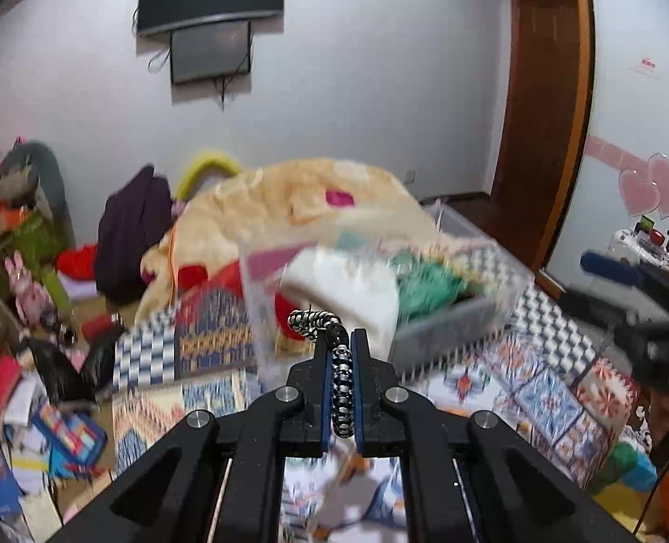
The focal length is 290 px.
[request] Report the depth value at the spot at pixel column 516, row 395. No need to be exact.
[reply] 21 centimeters
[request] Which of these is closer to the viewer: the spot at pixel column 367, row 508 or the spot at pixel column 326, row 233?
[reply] the spot at pixel column 367, row 508
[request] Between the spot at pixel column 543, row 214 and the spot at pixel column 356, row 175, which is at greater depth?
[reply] the spot at pixel column 543, row 214
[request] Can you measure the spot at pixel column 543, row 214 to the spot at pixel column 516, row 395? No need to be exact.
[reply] 209 centimeters
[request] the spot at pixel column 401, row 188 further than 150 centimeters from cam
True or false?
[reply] false
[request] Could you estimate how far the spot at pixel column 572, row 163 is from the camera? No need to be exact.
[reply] 91 centimeters
